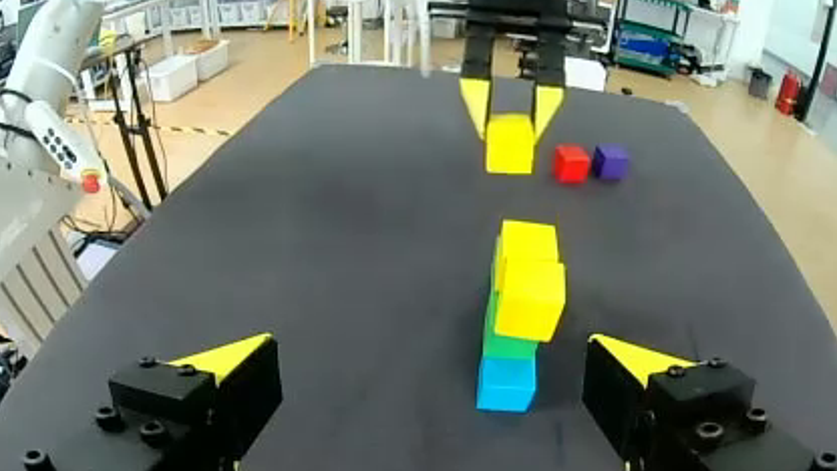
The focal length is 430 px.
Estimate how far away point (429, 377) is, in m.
0.248
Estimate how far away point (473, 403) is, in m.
0.233
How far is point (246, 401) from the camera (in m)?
0.083
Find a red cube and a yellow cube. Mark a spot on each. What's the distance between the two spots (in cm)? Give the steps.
Red cube: pixel (570, 158), depth ~ 44.0 cm
Yellow cube: pixel (508, 145), depth ~ 27.9 cm
Gap in the image plane ~ 9.1 cm
Depth gap = 44.0 - 27.9 = 16.1 cm
Distance = sqrt(gap in the image plane**2 + depth gap**2) = sqrt(9.1**2 + 16.1**2) = 18.5 cm
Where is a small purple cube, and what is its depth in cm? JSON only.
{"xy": [610, 162], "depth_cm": 45.0}
